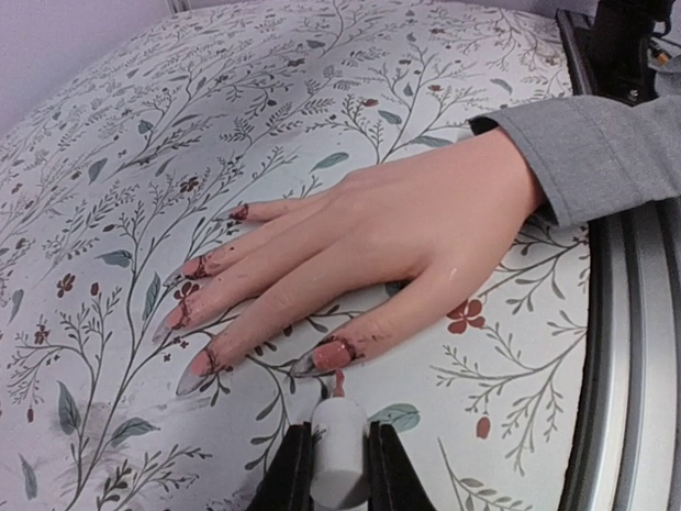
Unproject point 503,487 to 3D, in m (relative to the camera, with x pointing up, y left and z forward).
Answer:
(-0.083, -0.058, 0.108)

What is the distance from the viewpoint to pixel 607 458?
0.105 meters

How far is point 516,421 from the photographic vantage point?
4.81 inches

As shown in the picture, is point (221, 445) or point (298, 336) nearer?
point (221, 445)

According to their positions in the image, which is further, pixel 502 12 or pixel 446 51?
pixel 502 12

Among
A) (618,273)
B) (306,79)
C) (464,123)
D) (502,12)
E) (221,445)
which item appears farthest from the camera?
(502,12)

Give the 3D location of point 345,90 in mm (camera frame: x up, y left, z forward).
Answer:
(131, -4, 279)

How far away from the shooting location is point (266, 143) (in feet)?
0.808

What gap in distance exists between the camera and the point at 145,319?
0.170 m

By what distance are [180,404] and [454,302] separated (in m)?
0.121

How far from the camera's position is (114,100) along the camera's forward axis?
13.87 inches

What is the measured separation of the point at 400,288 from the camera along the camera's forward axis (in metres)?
0.165

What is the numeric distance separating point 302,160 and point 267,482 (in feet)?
0.639

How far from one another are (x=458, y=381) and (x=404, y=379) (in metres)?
0.021

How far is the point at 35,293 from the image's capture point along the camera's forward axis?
7.46 inches

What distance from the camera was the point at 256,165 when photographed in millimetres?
232

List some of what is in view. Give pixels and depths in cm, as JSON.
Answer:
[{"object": "rail", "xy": [640, 355], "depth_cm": 12.6}, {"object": "table", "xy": [123, 157], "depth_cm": 26.7}, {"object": "thumbnail", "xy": [332, 353], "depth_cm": 13.7}, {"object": "sleeve", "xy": [606, 146], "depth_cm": 14.7}, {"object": "brush", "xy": [339, 447], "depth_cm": 8.0}]

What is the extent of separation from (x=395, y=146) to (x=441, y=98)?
0.072 meters
